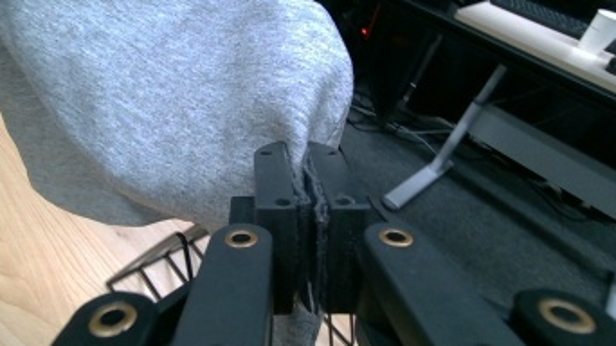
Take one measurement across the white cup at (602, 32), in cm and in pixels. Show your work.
Physical size ~ 6.6 cm
Endpoints: (589, 24), (613, 39)
Apparent size = sqrt((613 - 589)**2 + (39 - 24)**2) = 28 px
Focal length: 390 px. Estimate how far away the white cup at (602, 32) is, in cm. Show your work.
Distance = focal length * physical size / apparent size = 390 * 6.6 / 28 = 91.9 cm
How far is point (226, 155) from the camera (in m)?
0.14
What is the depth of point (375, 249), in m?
0.06
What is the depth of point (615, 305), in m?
1.30
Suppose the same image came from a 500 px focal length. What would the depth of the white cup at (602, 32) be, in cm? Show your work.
Distance = focal length * physical size / apparent size = 500 * 6.6 / 28 = 117.9 cm
